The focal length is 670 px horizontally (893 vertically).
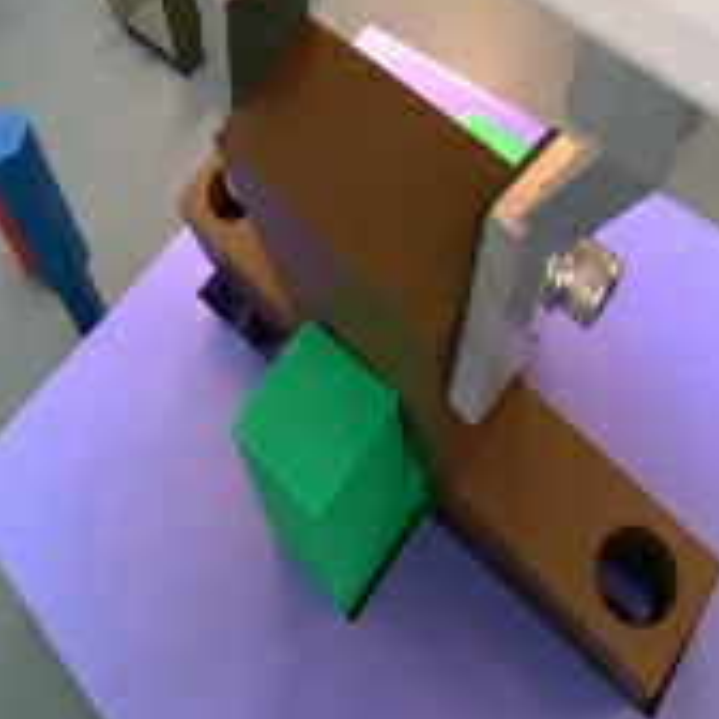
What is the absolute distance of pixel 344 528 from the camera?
165 mm

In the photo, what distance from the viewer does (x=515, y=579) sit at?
0.630 feet

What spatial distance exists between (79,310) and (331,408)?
0.552ft

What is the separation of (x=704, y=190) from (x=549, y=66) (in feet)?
0.312

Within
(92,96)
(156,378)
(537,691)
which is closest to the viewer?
(537,691)

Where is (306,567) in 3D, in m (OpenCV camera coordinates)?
(-0.016, 0.046, 0.196)

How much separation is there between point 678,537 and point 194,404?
0.502 ft

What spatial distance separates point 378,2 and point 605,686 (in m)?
0.325

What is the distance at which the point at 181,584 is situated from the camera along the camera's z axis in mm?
203

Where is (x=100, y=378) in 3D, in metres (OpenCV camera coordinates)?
(-0.094, 0.005, 0.239)

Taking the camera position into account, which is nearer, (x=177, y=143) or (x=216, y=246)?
(x=216, y=246)

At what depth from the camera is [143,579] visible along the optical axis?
0.671 feet

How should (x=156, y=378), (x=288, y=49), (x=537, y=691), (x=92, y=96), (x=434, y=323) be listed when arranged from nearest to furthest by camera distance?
(x=434, y=323)
(x=288, y=49)
(x=537, y=691)
(x=156, y=378)
(x=92, y=96)

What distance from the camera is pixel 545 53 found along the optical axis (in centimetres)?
37.5

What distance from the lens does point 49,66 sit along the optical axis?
413 millimetres

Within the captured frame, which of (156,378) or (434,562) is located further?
(156,378)

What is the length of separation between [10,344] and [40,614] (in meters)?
0.153

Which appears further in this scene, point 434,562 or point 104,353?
point 104,353

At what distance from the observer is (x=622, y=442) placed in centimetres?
21.4

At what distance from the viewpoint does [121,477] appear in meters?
0.221

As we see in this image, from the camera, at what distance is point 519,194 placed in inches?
4.56

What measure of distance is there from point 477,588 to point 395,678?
31 millimetres

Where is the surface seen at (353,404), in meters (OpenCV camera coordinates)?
(-0.002, 0.008, 0.163)
